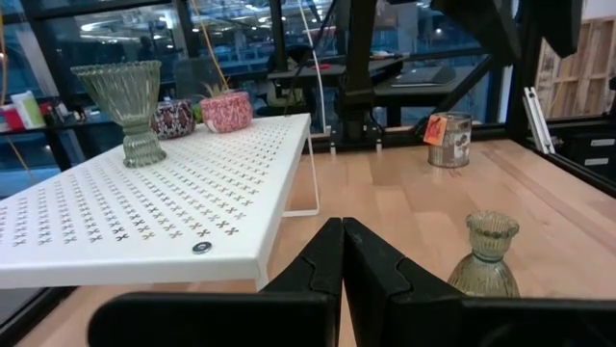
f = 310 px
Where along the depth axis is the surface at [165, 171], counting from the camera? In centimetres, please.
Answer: I'd say 26.9 cm.
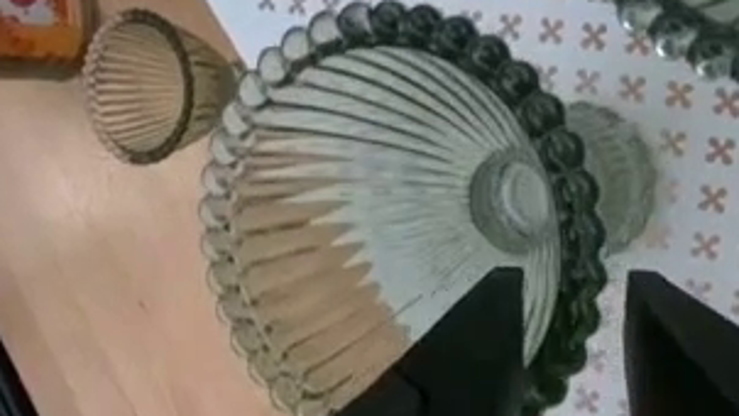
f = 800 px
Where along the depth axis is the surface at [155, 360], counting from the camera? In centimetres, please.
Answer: I'd say 52.5 cm.
